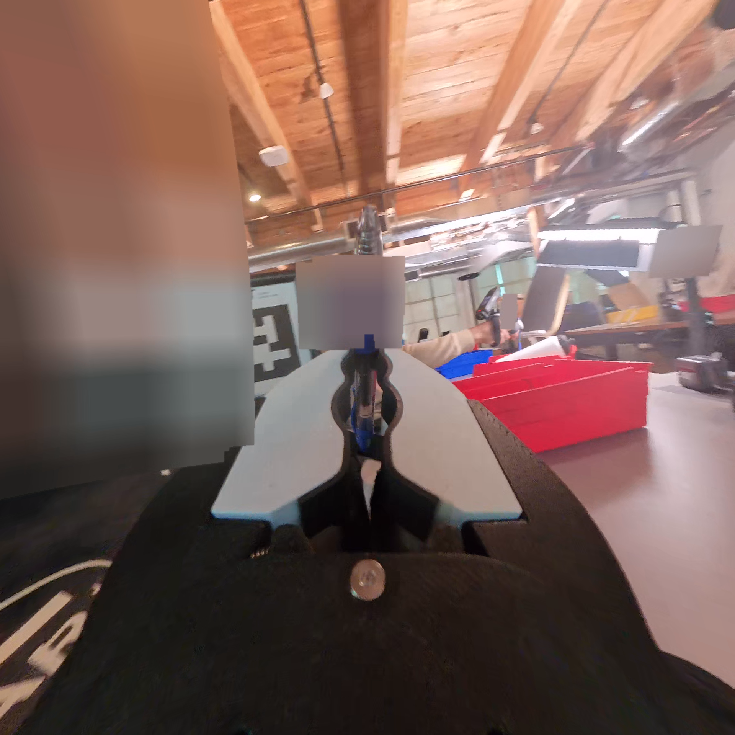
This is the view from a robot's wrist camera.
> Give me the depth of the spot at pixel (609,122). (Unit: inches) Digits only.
156.8
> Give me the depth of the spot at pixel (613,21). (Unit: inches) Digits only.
111.8
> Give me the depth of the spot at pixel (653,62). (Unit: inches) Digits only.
114.5
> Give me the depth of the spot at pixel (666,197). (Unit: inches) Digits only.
186.7
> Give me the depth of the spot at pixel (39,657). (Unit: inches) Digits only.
6.0
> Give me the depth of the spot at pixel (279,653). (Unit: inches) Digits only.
1.7
